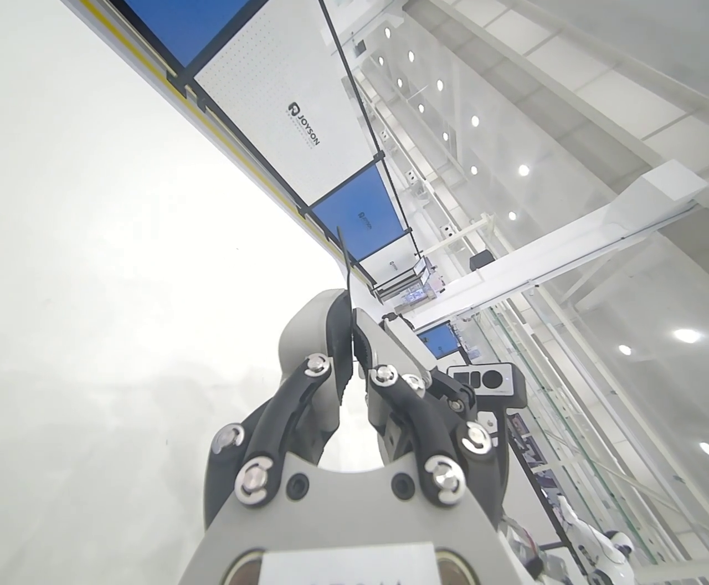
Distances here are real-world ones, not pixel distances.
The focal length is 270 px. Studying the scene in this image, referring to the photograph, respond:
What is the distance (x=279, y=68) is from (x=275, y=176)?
774mm

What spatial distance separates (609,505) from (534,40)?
662.4 cm

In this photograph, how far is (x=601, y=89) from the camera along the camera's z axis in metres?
2.403

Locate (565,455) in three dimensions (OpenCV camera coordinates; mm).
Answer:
(3713, 2550, 4189)

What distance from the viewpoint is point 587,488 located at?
3.906 metres

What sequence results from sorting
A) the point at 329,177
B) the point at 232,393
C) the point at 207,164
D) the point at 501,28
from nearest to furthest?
the point at 232,393
the point at 207,164
the point at 329,177
the point at 501,28

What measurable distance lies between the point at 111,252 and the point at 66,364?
90 mm

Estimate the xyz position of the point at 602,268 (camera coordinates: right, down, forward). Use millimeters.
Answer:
(3432, -512, 3322)

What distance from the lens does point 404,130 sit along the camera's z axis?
5461mm

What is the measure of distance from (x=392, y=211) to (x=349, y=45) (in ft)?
13.133

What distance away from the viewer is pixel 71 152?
0.604 feet

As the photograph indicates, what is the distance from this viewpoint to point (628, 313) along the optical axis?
316.8cm

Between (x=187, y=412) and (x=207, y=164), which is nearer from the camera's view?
(x=187, y=412)

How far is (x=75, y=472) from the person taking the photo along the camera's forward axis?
11.5 centimetres

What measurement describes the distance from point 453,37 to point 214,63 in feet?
14.046

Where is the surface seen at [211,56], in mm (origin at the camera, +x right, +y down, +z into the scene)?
(-863, -1578, 1543)

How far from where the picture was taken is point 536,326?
4.723 metres

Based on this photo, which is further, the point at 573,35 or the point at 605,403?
the point at 605,403

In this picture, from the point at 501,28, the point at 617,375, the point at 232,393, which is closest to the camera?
the point at 232,393

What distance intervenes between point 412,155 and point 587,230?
386.3cm

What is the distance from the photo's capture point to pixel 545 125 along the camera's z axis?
3.135 meters

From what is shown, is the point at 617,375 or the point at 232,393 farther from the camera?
the point at 617,375

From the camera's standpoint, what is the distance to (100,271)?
0.170 metres
